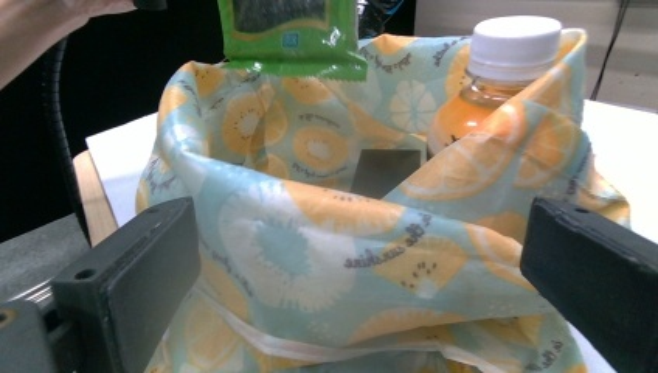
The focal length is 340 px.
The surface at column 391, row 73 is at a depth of 221 millimeters.
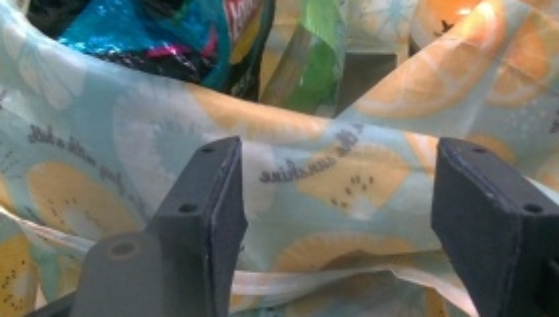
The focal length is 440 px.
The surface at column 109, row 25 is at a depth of 129 millimeters.
